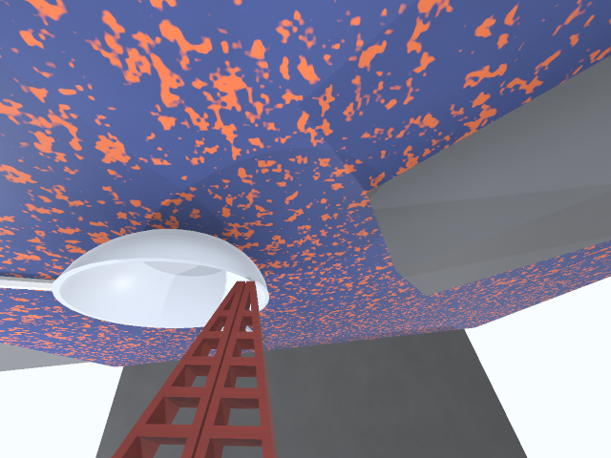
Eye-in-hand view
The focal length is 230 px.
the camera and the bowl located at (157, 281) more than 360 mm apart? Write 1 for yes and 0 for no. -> 0
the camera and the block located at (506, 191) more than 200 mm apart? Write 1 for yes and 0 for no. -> 0
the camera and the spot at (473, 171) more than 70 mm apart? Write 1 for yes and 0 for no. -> 1
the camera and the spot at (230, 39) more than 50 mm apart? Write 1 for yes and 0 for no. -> 1
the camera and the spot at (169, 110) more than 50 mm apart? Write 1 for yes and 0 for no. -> 1
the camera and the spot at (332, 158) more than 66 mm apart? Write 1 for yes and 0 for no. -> 1
